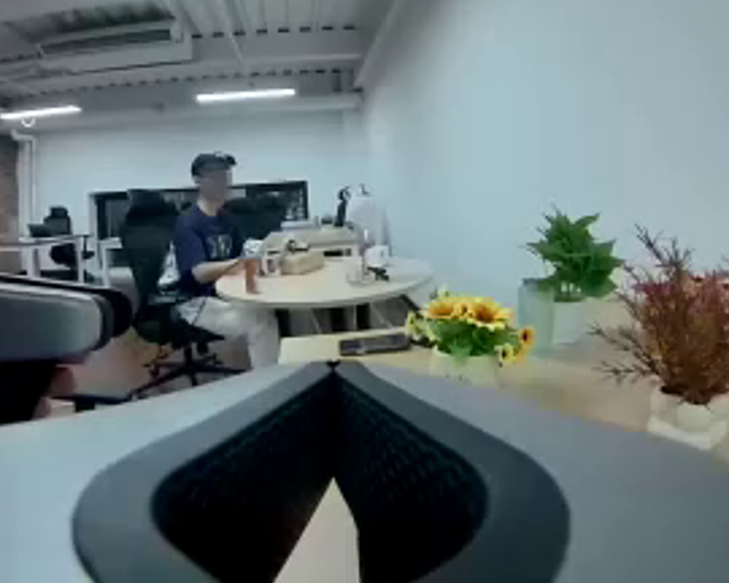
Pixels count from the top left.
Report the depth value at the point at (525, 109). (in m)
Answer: Around 1.393 m.
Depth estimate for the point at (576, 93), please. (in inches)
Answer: Roughly 43.3 in.
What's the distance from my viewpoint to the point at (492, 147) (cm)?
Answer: That's 169.7 cm.
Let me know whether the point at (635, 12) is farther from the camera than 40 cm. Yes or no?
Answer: yes
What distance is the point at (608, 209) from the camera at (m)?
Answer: Approximately 1.106 m.
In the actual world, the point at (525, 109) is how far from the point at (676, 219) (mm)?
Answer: Best guess: 765 mm.
